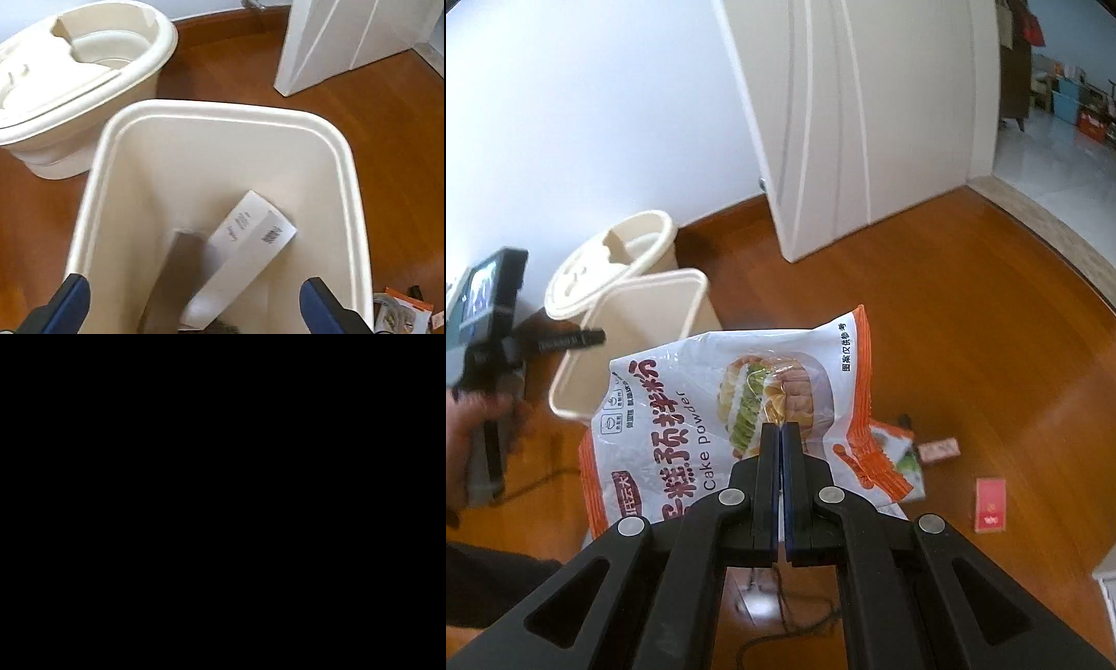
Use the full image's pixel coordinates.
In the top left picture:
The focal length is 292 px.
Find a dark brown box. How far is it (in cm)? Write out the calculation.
Location: (171, 291)
Opposite edges: (154, 285), (189, 300)
Size in the image = √((189 - 154)² + (300 - 285)²) = 38 px
Actual size ≈ 4.3 cm
Depth = focal length · actual size / size in the image = 292 · 4.3 / 38 = 33.0 cm
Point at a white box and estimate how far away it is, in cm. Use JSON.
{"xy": [240, 258], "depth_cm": 32.6}
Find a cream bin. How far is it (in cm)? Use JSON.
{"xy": [348, 163], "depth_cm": 21.4}
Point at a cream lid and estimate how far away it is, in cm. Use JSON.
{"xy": [69, 74], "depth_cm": 35.2}
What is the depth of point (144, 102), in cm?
23.9
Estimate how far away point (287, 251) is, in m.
0.335
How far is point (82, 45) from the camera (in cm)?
52.2
